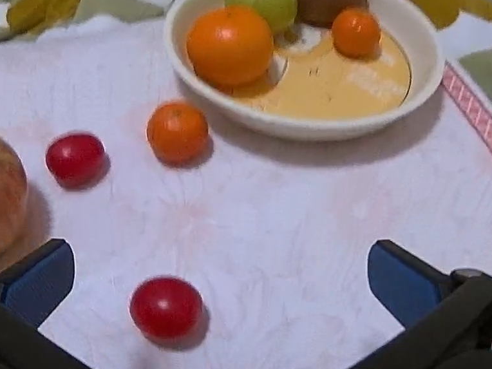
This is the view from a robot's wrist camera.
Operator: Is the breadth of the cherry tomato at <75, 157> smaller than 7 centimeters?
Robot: yes
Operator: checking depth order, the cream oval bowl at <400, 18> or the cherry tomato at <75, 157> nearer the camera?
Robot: the cherry tomato
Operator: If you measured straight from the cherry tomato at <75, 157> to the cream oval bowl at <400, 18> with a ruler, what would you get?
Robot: It's about 269 millimeters.
